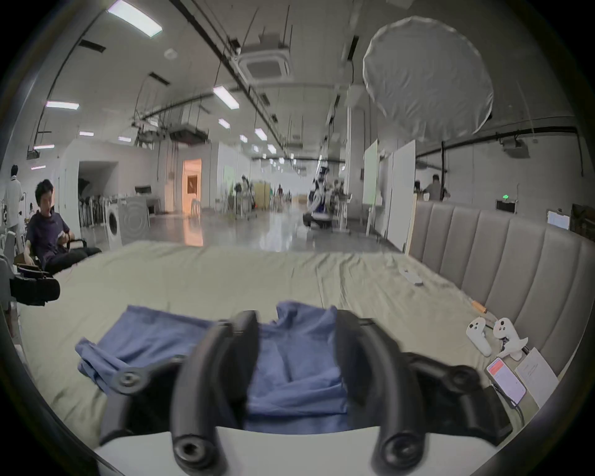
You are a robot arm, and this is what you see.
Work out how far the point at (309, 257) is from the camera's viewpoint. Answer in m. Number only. 0.903
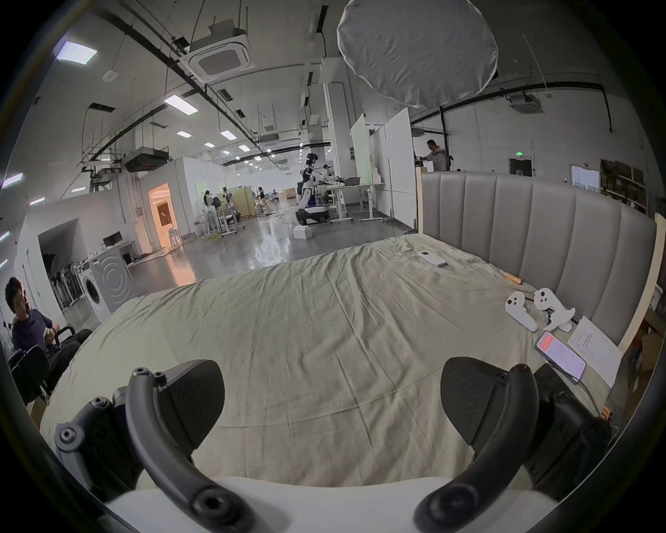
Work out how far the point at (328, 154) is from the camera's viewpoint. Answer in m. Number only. 6.451
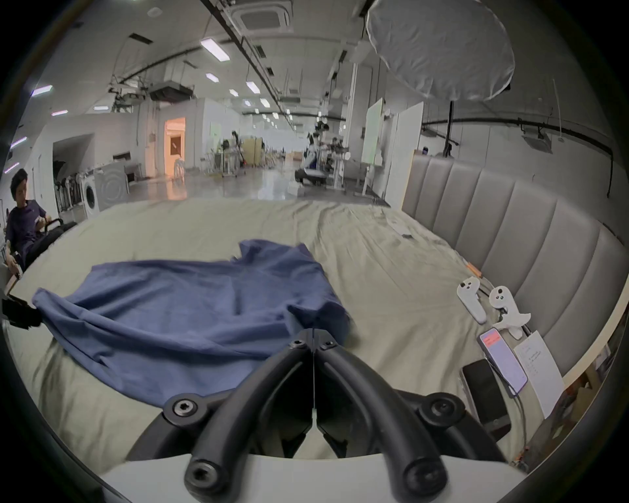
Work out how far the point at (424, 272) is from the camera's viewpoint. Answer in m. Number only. 0.449
